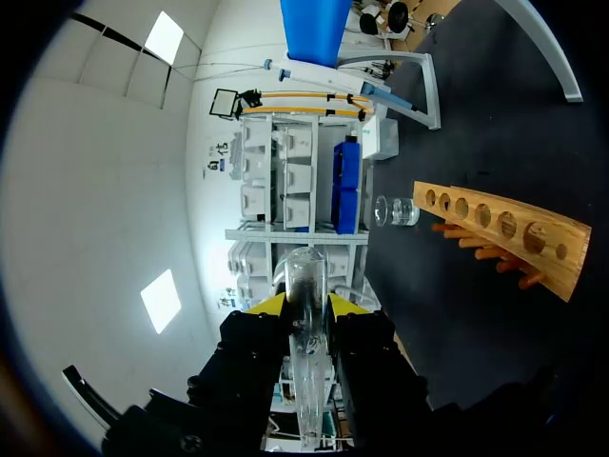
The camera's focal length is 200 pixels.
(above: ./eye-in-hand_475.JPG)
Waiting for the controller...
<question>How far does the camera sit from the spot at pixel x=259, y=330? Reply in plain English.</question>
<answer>It's about 0.14 metres away.</answer>
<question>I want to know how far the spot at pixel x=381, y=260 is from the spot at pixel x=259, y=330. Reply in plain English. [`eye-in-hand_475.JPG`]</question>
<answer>Roughly 0.54 metres in a straight line.</answer>
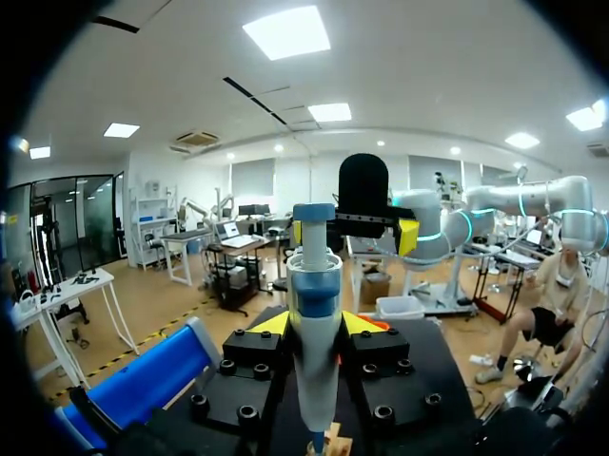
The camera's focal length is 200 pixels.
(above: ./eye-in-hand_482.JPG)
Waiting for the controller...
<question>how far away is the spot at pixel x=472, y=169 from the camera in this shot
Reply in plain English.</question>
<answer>That's 4.23 metres.</answer>
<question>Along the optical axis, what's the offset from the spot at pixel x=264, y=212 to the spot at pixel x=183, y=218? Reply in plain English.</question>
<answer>Looks like -3.26 metres.</answer>
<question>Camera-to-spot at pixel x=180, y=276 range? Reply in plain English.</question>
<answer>That's 2.91 metres.</answer>
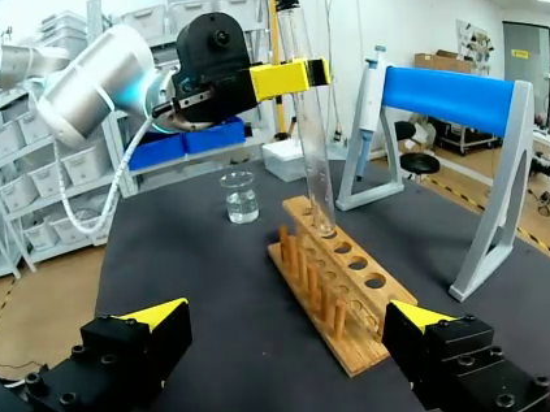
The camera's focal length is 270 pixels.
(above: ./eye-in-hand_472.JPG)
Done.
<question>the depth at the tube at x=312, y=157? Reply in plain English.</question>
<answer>0.21 metres.</answer>
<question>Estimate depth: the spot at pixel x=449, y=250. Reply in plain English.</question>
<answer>Estimated at 0.37 metres.</answer>
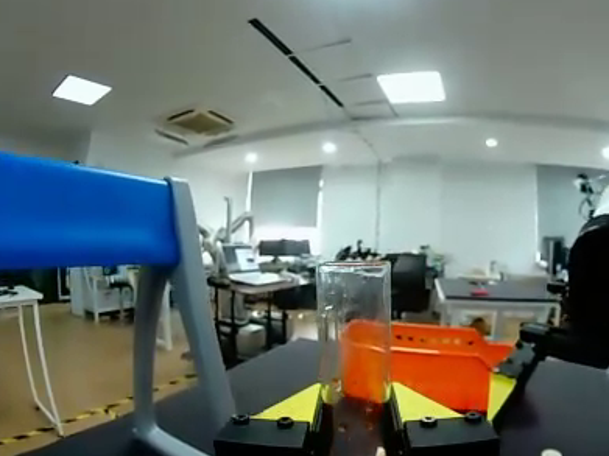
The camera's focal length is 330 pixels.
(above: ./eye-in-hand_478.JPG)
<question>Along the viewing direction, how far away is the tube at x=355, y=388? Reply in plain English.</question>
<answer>About 0.08 metres.</answer>
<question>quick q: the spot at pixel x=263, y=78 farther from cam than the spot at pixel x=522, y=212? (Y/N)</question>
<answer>N</answer>
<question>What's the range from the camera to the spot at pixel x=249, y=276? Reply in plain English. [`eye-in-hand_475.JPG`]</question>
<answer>It's 2.11 metres away.</answer>
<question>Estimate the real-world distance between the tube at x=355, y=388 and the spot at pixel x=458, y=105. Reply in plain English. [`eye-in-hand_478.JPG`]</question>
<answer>They're about 3.82 metres apart.</answer>
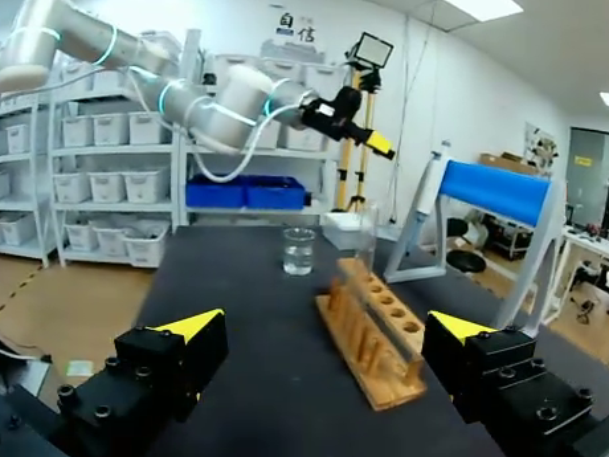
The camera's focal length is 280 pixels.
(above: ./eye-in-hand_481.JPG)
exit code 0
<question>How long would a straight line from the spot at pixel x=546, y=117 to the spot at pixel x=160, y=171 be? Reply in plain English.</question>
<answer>My estimate is 5.55 metres.</answer>
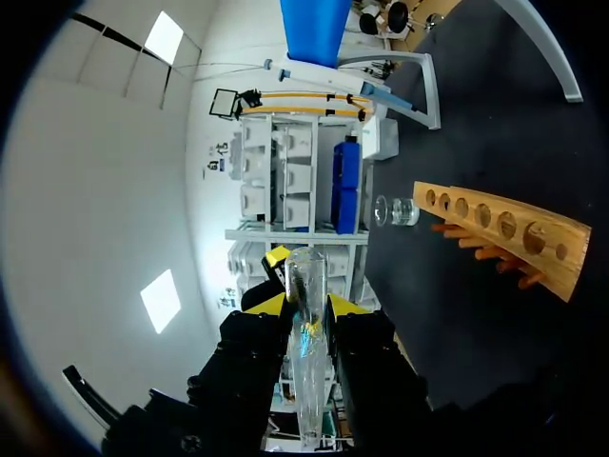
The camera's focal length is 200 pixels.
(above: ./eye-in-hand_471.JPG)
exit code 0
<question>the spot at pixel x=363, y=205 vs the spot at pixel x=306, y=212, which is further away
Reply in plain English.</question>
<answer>The farther one is the spot at pixel x=363, y=205.</answer>
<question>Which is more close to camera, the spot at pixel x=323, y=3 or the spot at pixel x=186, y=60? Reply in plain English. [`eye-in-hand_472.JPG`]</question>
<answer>It's the spot at pixel x=186, y=60.</answer>
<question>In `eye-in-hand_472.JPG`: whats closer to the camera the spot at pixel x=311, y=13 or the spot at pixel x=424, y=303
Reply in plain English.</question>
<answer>The spot at pixel x=424, y=303, I think.</answer>
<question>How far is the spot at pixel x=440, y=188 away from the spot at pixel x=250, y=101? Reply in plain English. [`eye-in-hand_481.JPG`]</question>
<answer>Estimated: 0.39 metres.</answer>
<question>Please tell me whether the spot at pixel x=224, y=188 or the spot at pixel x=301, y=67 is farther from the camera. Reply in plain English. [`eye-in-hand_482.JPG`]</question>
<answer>It would be the spot at pixel x=224, y=188.</answer>
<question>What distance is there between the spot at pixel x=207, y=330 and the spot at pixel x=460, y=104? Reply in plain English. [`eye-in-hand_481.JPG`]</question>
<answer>roughly 3.55 metres</answer>
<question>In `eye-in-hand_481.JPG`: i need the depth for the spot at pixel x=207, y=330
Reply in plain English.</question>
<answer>Approximately 0.10 metres.</answer>
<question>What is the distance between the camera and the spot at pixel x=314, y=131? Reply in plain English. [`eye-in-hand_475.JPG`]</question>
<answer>Close to 1.64 metres.</answer>
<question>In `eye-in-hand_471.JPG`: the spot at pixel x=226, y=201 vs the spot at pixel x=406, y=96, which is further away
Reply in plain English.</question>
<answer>The spot at pixel x=226, y=201 lies farther out.</answer>
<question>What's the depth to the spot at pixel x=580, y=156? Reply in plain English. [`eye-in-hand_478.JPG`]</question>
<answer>Around 3.51 metres.</answer>
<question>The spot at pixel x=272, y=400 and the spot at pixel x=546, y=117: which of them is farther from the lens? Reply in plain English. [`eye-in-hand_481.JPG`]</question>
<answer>The farther one is the spot at pixel x=546, y=117.</answer>
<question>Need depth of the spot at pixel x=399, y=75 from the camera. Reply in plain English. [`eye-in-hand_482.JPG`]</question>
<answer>The camera is 1.50 metres from the spot at pixel x=399, y=75.</answer>
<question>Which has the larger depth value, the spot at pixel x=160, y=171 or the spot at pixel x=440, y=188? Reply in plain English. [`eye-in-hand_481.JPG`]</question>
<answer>That would be the spot at pixel x=160, y=171.</answer>
